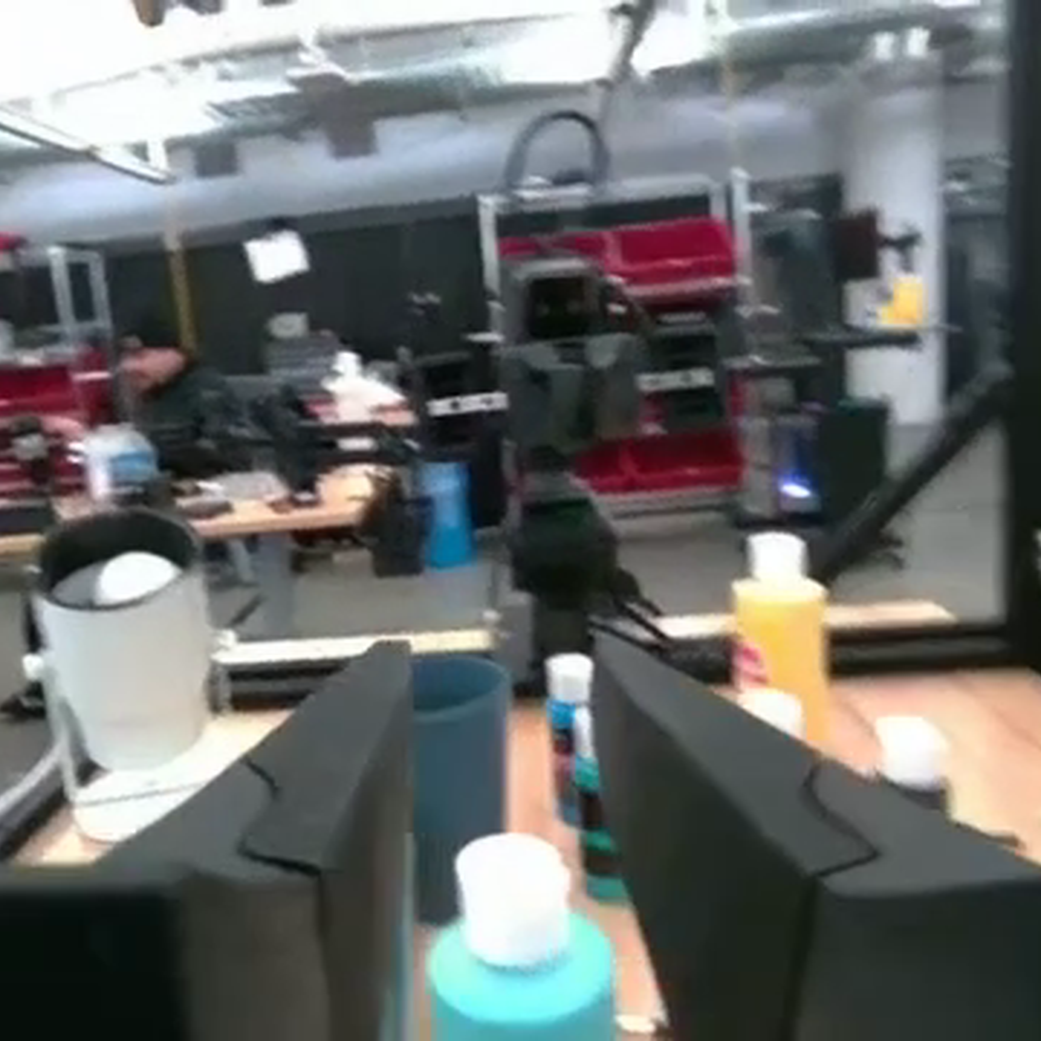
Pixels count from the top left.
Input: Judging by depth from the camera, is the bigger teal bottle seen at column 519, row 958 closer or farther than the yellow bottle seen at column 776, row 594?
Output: Closer.
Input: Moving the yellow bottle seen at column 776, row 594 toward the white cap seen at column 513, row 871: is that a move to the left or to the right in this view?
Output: Left.
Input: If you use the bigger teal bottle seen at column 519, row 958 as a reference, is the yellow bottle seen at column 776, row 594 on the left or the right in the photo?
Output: Right.
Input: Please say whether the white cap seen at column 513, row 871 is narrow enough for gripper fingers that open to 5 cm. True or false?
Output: True.
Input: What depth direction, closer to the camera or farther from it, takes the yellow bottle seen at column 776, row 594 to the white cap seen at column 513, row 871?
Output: Closer.
